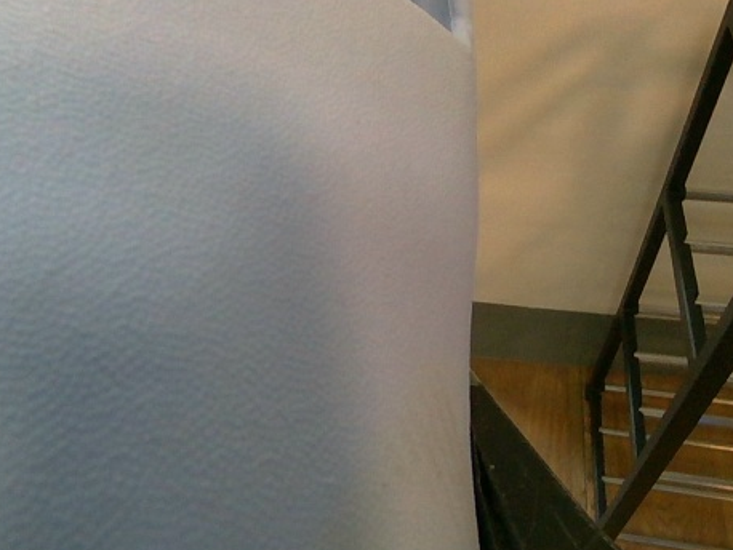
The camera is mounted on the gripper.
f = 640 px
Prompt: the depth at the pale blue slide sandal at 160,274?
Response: 5.7 cm

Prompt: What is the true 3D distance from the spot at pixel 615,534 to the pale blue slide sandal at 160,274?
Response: 60.5 cm

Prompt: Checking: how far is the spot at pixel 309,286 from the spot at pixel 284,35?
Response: 2.5 cm

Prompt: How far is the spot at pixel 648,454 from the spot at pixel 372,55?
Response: 44.4 cm

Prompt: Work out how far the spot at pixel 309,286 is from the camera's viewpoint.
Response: 6.2 cm

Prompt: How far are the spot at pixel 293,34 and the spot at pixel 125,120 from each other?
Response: 1.9 cm

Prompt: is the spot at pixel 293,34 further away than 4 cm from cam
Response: yes

